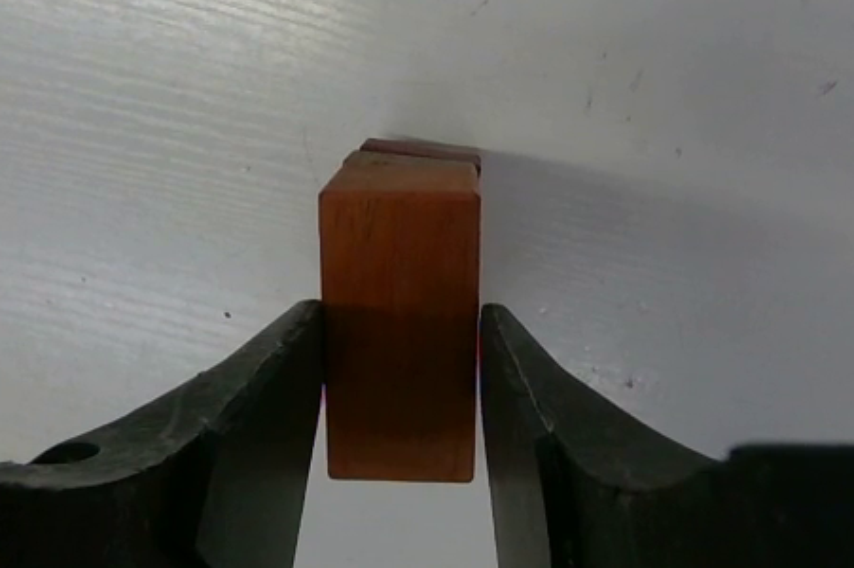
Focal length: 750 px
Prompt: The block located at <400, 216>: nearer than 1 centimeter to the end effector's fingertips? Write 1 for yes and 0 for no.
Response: 0

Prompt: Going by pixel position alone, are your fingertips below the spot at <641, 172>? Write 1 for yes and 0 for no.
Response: 1

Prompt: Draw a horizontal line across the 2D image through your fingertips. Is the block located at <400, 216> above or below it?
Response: above

